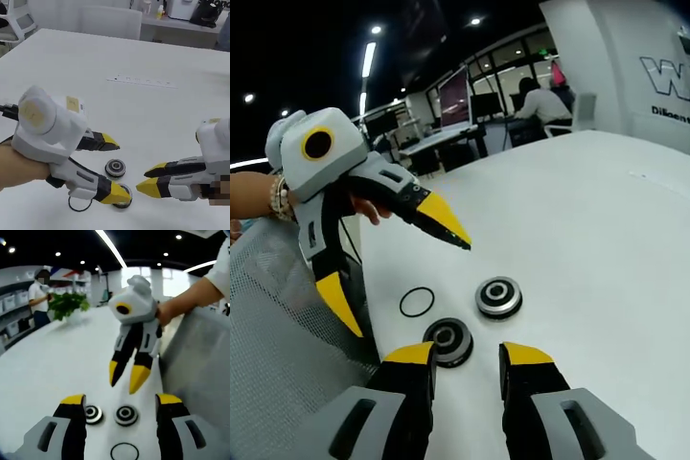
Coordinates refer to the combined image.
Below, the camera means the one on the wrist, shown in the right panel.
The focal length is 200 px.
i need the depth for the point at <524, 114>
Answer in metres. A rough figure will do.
1.74 m
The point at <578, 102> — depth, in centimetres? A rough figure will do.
122 cm
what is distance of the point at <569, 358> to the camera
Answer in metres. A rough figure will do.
0.12 m
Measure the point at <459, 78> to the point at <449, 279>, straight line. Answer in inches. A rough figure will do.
28 in
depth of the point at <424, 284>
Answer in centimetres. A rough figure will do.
24 cm
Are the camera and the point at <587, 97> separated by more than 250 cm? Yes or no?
no
